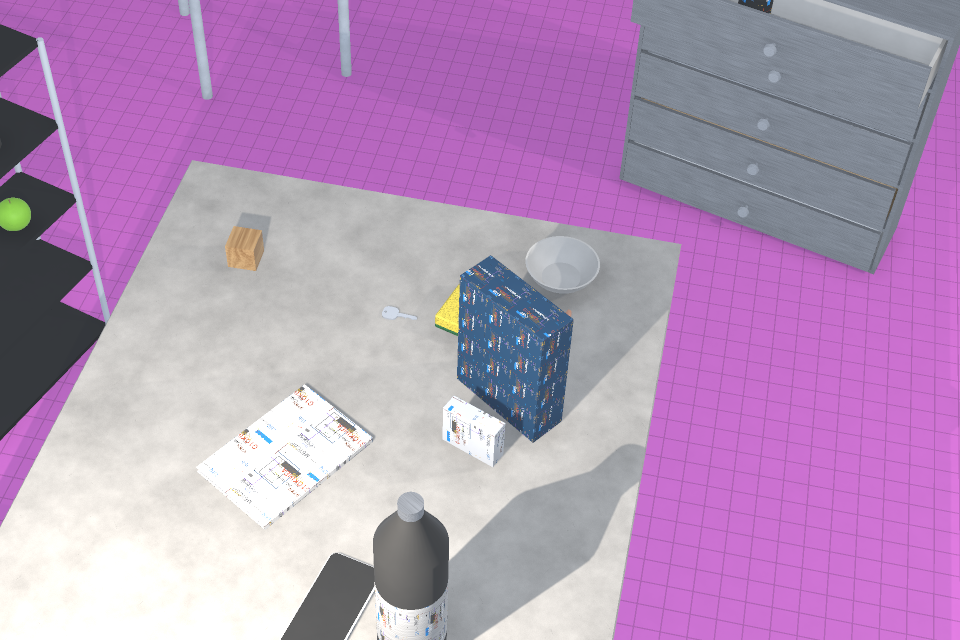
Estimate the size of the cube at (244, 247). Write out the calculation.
Physical size ≈ 6.4 cm
Edge pixels: (241, 268), (247, 228)
Size in the image = √((247 - 241)² + (268 - 228)²) = 40 px
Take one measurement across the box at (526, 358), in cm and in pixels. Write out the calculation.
Physical size ≈ 19.2 cm
Edge pixels: (459, 301), (564, 390)
Size in the image = √((564 - 459)² + (390 - 301)²) = 138 px
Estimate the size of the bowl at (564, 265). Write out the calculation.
Physical size ≈ 11.4 cm
Edge pixels: (526, 265), (599, 265)
Size in the image = 599 - 526 = 73 px
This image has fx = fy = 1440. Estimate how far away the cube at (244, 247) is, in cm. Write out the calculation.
Distance = focal length × physical size / size in the image = 1440 × 6.4 / 40 = 230.4 cm
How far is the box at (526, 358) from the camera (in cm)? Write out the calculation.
Distance = focal length × physical size / size in the image = 1440 × 19.2 / 138 = 200.3 cm
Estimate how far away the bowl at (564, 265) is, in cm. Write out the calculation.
Distance = focal length × physical size / size in the image = 1440 × 11.4 / 73 = 224.9 cm
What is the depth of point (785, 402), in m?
3.205
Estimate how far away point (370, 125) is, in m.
3.786
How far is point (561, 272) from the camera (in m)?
2.268
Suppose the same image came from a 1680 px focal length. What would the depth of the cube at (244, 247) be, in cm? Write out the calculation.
Distance = focal length × physical size / size in the image = 1680 × 6.4 / 40 = 268.8 cm
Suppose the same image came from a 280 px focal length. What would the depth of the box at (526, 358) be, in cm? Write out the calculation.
Distance = focal length × physical size / size in the image = 280 × 19.2 / 138 = 39.0 cm
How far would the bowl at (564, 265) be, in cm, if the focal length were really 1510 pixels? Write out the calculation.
Distance = focal length × physical size / size in the image = 1510 × 11.4 / 73 = 235.8 cm
